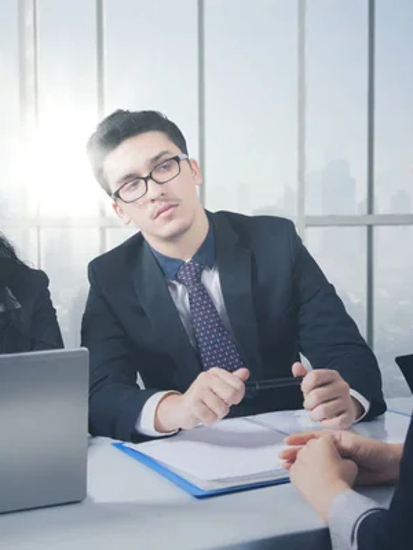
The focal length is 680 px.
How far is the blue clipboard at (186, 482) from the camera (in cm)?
116.8
